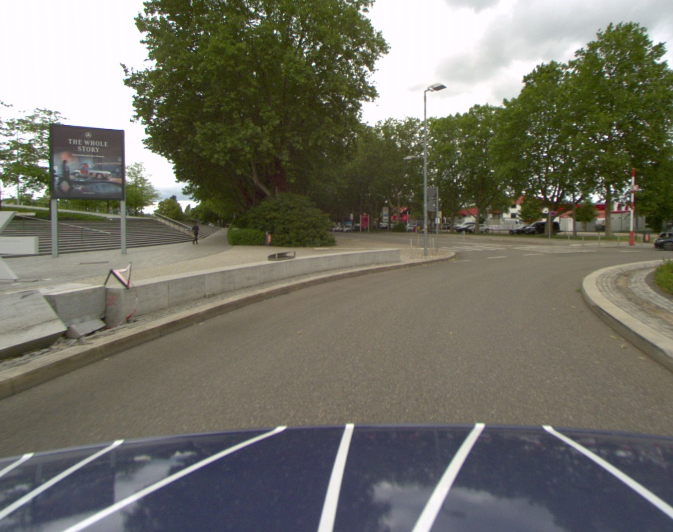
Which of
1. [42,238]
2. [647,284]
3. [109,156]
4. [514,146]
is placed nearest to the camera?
[647,284]

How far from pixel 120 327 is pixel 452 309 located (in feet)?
20.7

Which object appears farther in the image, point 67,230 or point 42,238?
point 67,230

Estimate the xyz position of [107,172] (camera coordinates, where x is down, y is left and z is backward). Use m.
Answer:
(-4.71, 11.50, -19.50)

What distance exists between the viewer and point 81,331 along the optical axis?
5.93 m

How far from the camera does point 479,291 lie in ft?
34.9

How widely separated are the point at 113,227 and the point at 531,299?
37178 mm

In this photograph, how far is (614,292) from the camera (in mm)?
9334

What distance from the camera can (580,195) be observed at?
38.0 m

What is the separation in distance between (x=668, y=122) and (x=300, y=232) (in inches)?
1347

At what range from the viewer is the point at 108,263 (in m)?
16.0

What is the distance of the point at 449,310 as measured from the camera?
328 inches

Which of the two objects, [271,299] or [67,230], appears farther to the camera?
[67,230]

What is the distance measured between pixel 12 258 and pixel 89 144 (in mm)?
11644

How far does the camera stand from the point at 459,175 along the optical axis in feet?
200

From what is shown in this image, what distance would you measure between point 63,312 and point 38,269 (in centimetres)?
1107

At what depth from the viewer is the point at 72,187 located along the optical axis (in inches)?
750

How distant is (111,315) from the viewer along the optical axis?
20.4 feet

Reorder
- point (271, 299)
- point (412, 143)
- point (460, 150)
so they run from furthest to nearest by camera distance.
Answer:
point (412, 143), point (460, 150), point (271, 299)

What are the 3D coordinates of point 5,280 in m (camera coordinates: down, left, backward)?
(0.32, 8.22, -10.01)

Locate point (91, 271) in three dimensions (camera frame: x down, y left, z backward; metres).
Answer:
(0.12, 8.29, -13.47)

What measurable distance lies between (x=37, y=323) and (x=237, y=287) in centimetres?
424

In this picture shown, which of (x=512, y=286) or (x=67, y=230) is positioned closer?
(x=512, y=286)
